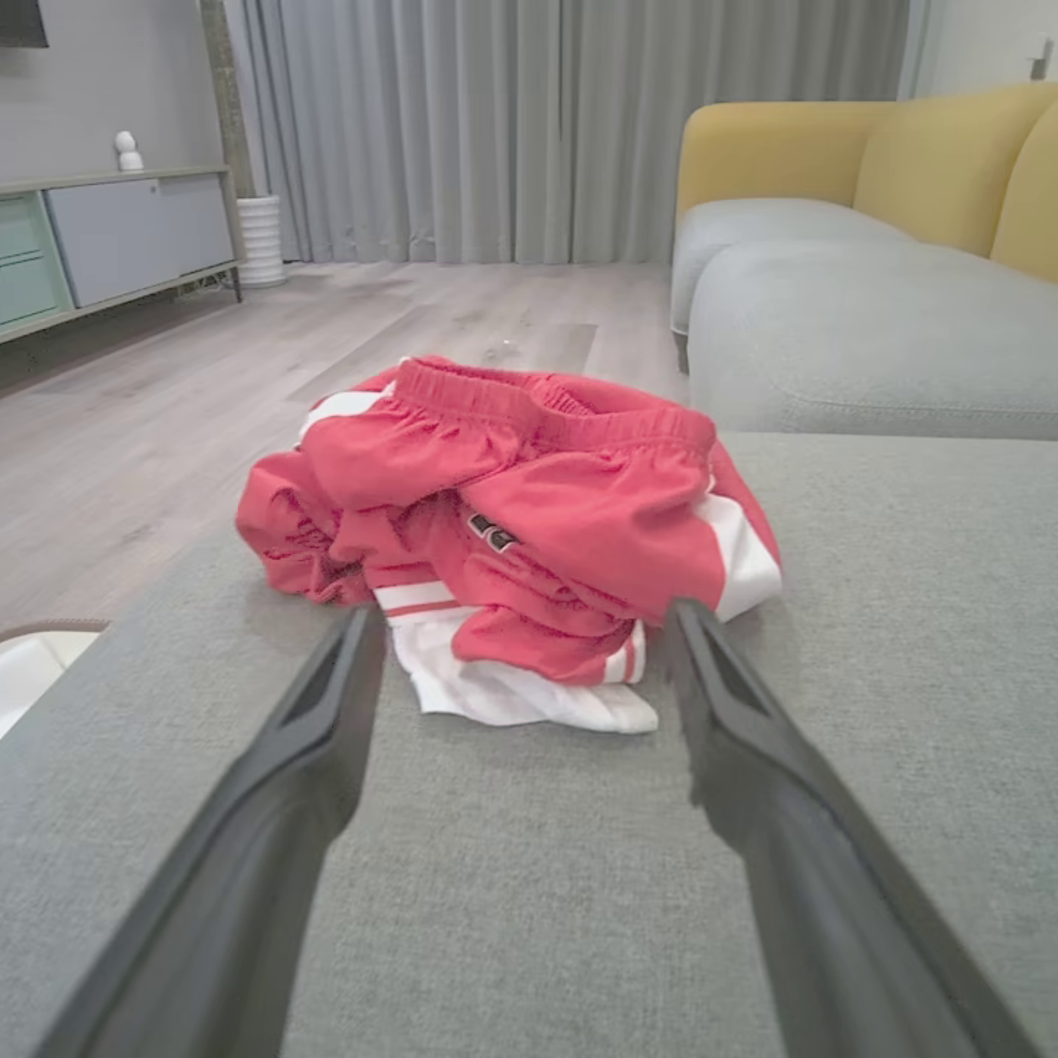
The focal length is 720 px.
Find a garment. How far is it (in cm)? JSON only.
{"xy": [510, 501], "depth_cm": 26.3}
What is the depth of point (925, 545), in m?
0.346
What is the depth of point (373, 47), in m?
3.378
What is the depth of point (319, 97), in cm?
352.3
